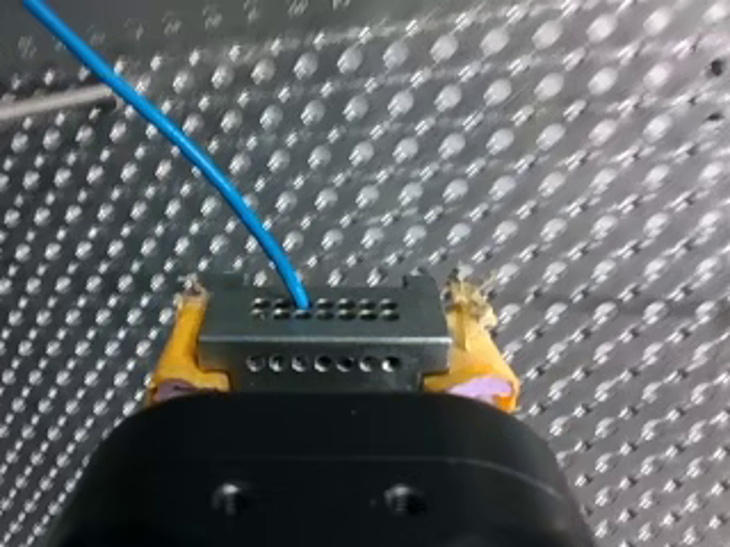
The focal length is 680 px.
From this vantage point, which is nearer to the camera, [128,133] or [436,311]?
[436,311]

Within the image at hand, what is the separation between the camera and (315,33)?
296mm

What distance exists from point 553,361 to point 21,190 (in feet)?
0.935

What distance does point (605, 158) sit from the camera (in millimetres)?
292

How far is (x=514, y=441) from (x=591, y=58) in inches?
9.10

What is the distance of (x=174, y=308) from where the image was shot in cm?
36.3

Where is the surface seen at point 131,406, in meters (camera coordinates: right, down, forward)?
(-0.137, 0.078, 0.395)

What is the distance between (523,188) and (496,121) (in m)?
0.031

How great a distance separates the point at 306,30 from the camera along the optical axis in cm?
29.6

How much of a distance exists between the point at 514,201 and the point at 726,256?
0.090m

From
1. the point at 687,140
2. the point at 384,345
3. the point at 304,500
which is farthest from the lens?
the point at 687,140

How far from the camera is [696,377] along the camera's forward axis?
0.314m

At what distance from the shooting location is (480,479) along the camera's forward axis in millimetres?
77

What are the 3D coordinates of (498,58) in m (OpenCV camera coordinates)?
(0.054, -0.087, 0.284)

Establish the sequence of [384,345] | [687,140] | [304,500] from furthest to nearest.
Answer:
[687,140] > [384,345] > [304,500]

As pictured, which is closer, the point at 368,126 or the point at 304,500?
the point at 304,500

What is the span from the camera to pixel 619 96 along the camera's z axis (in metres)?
0.283

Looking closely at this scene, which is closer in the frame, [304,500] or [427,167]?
[304,500]

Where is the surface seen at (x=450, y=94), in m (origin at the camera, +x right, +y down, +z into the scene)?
(0.036, -0.075, 0.293)

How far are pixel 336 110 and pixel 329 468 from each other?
0.811ft

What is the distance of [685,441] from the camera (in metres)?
0.325

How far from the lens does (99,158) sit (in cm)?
34.1
